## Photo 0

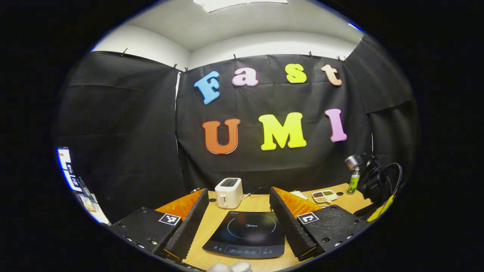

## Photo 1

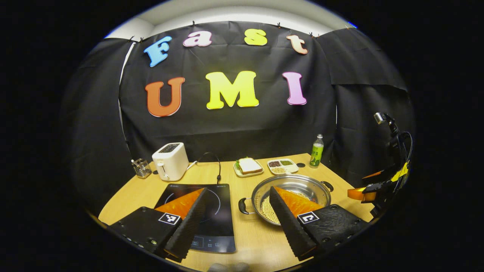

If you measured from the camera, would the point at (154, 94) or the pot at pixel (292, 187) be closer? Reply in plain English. The pot at pixel (292, 187), it seems.
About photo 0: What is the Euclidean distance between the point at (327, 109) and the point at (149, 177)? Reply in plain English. That's roughly 1.487 metres.
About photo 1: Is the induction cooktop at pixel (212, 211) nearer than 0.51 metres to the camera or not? Yes
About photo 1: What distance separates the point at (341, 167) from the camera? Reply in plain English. Its depth is about 0.715 metres.
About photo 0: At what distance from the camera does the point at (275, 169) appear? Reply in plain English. Roughly 0.826 metres from the viewpoint.
